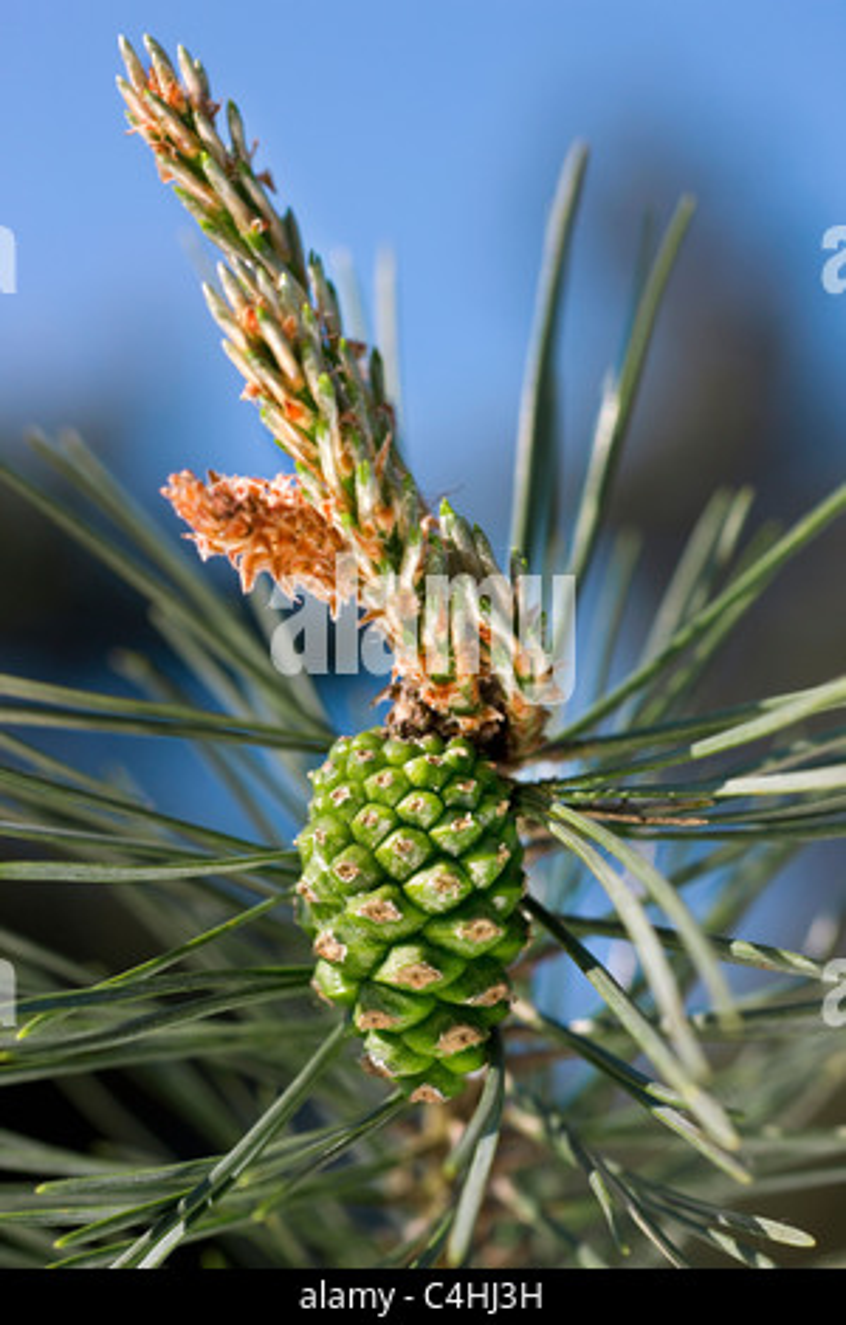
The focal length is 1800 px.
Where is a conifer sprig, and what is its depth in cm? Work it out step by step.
Position in the image: (334, 438)
Edges: (125, 43), (503, 754)
Span in the image = sqrt((503 - 125)^2 + (754 - 43)^2) = 805 px
Actual span: about 7.3 cm
Distance = focal length * actual span / span in the image = 1800 * 7.3 / 805 = 16.3 cm
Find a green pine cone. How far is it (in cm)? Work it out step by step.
Position in the image: (413, 903)
Edges: (393, 737), (432, 1100)
Span in the image = sqrt((432 - 393)^2 + (1100 - 737)^2) = 365 px
Actual span: about 3.4 cm
Distance = focal length * actual span / span in the image = 1800 * 3.4 / 365 = 16.8 cm
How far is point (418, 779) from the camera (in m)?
0.168
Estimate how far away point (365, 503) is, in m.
0.162
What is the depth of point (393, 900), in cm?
16.4
